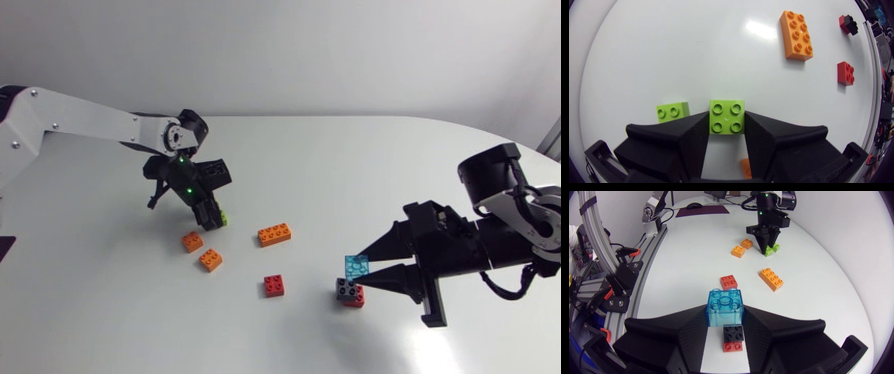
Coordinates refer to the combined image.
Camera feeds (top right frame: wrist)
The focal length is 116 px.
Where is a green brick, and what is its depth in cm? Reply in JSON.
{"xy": [727, 116], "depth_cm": 10.1}
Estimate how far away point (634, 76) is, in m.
0.131
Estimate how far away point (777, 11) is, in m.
0.136
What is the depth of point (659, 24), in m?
0.141
